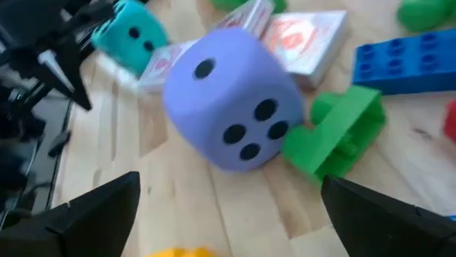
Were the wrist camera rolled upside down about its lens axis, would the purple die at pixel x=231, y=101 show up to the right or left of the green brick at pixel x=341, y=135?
right
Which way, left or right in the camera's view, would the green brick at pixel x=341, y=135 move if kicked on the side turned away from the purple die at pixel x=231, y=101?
left
